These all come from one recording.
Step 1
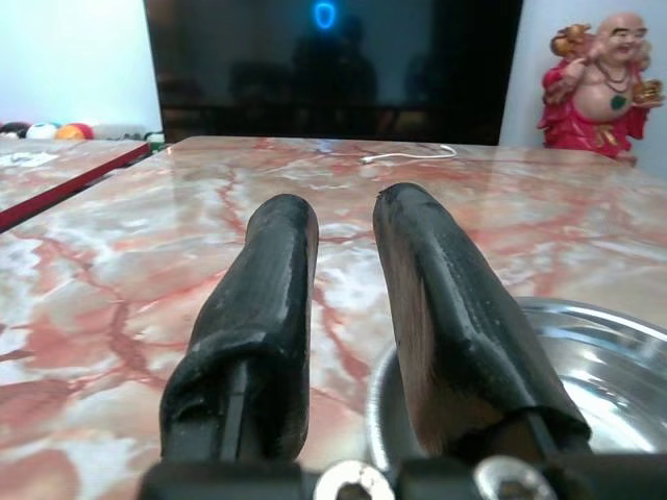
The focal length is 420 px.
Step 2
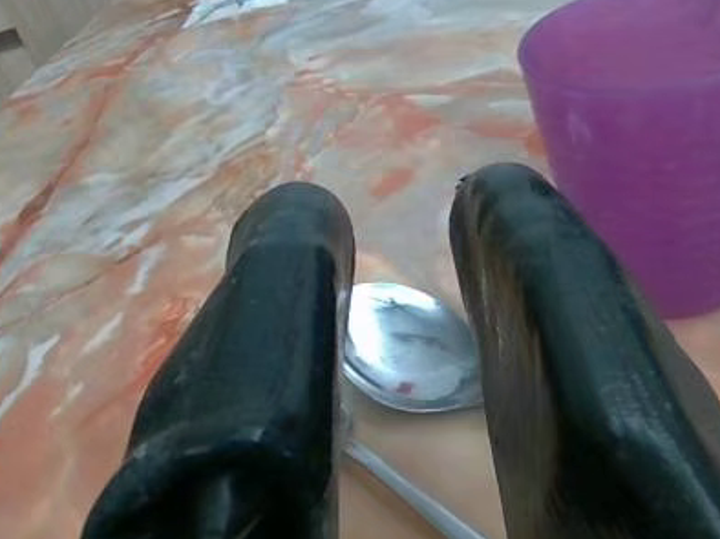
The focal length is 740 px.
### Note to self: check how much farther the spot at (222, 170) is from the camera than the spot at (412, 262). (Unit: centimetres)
11.7 cm

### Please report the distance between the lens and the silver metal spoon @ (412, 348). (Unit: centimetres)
21.3 cm

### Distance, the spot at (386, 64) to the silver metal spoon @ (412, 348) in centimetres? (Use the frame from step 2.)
28.9 cm

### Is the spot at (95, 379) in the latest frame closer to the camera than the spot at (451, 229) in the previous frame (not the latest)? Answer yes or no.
no

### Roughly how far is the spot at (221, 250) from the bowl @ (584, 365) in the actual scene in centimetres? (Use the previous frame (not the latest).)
31.6 cm

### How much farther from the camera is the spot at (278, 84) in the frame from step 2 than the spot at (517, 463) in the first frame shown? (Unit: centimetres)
42.8 cm

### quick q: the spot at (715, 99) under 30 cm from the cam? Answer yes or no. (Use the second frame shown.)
yes

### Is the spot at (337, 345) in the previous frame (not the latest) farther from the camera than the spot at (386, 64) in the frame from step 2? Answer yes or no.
no

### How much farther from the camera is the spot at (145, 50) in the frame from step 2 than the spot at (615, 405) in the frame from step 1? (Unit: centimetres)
43.3 cm

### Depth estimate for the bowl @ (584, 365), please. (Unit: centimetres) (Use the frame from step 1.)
24.0 cm

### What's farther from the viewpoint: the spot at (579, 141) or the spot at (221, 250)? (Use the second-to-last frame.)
the spot at (579, 141)

